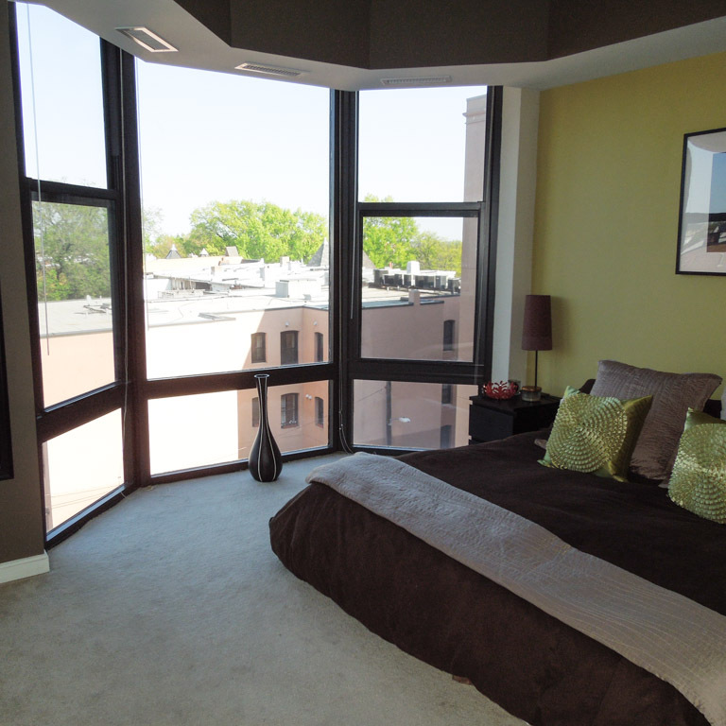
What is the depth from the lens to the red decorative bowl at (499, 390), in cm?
439.5
